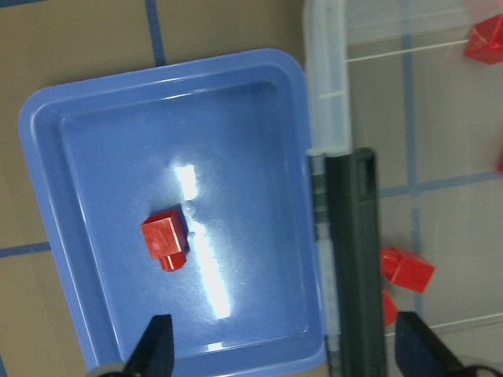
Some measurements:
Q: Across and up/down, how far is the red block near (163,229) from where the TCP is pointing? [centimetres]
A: left 9.8 centimetres and up 0.0 centimetres
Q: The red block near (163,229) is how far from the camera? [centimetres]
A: approximately 34.5 centimetres
